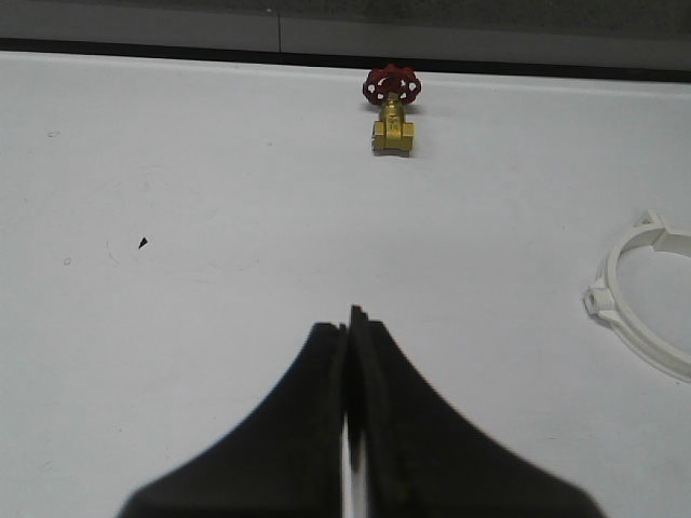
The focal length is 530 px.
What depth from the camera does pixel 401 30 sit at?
1.686ft

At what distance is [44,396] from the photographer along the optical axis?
0.318 m

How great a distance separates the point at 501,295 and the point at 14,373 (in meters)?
0.319

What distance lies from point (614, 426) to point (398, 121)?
275mm

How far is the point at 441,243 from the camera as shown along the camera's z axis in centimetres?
40.2

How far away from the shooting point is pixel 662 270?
0.396m

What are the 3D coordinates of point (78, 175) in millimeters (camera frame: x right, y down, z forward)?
(-216, -48, 429)

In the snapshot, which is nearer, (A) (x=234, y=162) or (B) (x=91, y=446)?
(B) (x=91, y=446)

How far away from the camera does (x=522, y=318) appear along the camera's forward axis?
1.194 feet

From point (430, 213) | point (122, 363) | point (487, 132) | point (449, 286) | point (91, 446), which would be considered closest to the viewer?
point (91, 446)

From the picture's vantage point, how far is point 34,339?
0.340 meters

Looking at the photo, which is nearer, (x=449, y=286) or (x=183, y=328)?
(x=183, y=328)

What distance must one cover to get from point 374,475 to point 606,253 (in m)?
0.385

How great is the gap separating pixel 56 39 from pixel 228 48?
6.67 inches

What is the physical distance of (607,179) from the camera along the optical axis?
1.480 feet

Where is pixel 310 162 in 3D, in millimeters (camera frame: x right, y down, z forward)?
(-31, -62, 451)

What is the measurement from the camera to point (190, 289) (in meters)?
0.368

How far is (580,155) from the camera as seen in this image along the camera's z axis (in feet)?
1.537

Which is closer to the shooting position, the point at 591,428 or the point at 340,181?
the point at 591,428

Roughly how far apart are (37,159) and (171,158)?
4.21 inches

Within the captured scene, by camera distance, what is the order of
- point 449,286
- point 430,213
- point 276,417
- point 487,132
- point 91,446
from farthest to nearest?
point 487,132 > point 430,213 > point 449,286 > point 91,446 > point 276,417

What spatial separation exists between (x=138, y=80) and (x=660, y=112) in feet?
1.635

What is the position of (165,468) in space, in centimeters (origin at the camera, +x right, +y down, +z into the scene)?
(-10.1, 13.1, 29.9)
